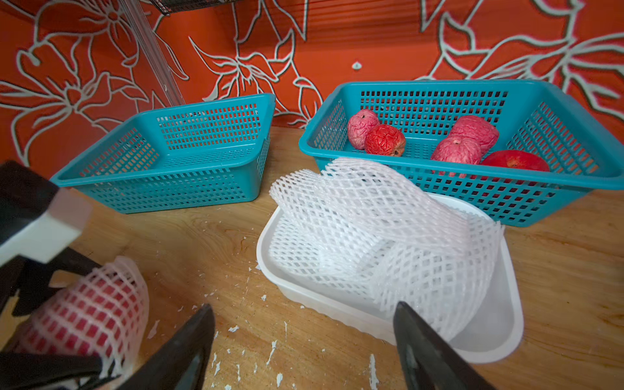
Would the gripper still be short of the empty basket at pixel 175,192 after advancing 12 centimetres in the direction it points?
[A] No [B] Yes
[B]
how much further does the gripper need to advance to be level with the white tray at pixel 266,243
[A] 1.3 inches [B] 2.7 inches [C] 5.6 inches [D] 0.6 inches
[C]
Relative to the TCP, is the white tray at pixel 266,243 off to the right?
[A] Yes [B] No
[B]
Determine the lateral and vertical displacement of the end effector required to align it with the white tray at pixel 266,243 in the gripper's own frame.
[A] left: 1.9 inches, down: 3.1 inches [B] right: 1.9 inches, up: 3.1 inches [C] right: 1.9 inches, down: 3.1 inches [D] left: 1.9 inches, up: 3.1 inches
[A]
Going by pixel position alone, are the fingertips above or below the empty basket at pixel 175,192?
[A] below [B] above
[A]
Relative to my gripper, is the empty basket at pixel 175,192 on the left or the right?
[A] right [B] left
[B]
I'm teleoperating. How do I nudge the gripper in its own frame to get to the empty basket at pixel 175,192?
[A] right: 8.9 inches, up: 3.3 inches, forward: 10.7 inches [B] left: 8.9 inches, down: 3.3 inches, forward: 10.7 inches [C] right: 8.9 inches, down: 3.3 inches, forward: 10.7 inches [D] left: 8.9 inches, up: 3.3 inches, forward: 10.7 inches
[B]
